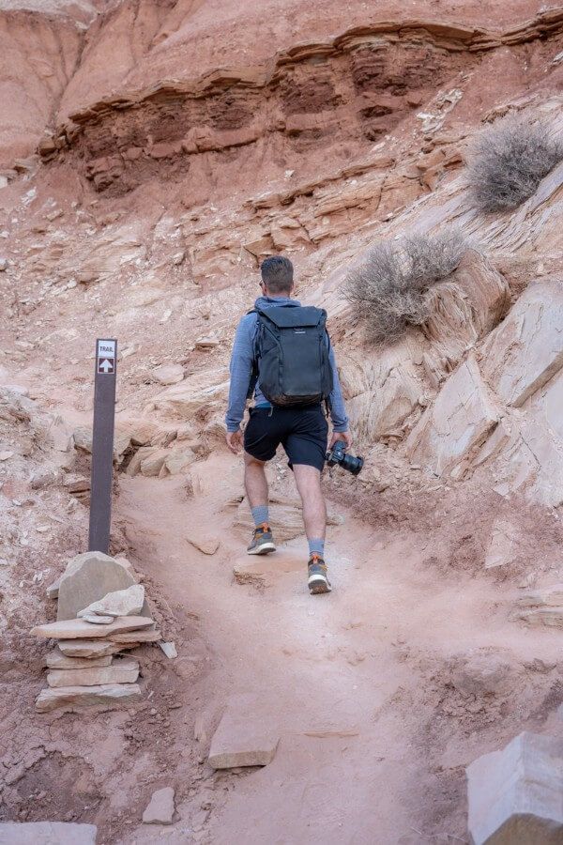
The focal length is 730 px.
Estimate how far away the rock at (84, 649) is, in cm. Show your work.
Endpoints: (57, 648), (119, 648)
Real size ≈ 29.1 cm
Size in the image = 119 - 57 = 62 px
Depth = focal length * real size / size in the image = 730 * 29.1 / 62 = 342.6 cm
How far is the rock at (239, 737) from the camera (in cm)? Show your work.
Endpoints: (243, 695), (243, 767)
Real size ≈ 29.7 cm
Size in the image = 767 - 695 = 72 px
Depth = focal length * real size / size in the image = 730 * 29.7 / 72 = 301.1 cm
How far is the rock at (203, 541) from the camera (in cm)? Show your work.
Endpoints: (186, 536), (218, 549)
Real size ≈ 24.3 cm
Size in the image = sqrt((218 - 186)^2 + (549 - 536)^2) = 35 px
Depth = focal length * real size / size in the image = 730 * 24.3 / 35 = 506.8 cm
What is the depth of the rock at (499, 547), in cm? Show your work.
Endpoints: (504, 519), (496, 568)
Real size ≈ 28.5 cm
Size in the image = sqrt((504 - 496)^2 + (568 - 519)^2) = 50 px
Depth = focal length * real size / size in the image = 730 * 28.5 / 50 = 416.1 cm
